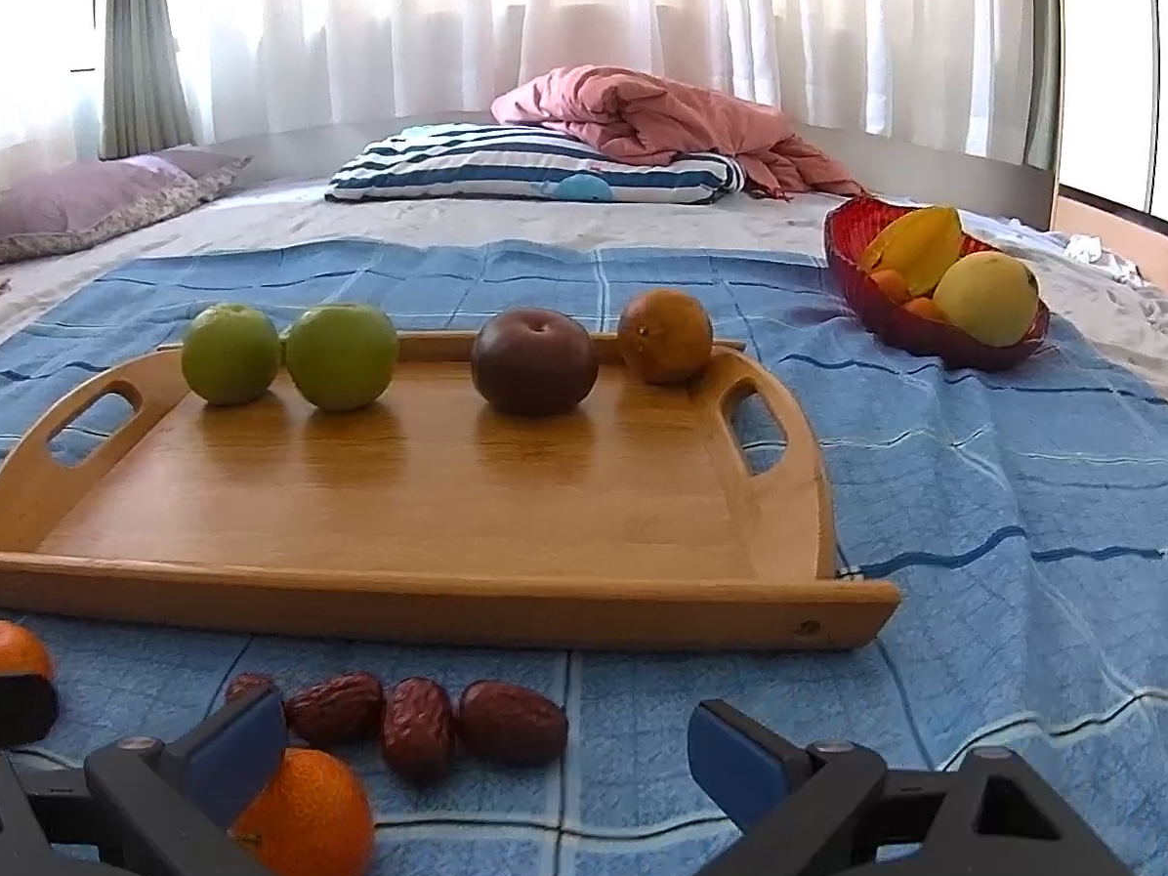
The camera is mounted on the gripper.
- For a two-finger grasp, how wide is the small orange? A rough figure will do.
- I'd say 2 in.
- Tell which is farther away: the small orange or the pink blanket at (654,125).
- That would be the pink blanket.
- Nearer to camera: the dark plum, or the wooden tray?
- The wooden tray, it seems.
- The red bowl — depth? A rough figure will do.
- It's 18 in away.
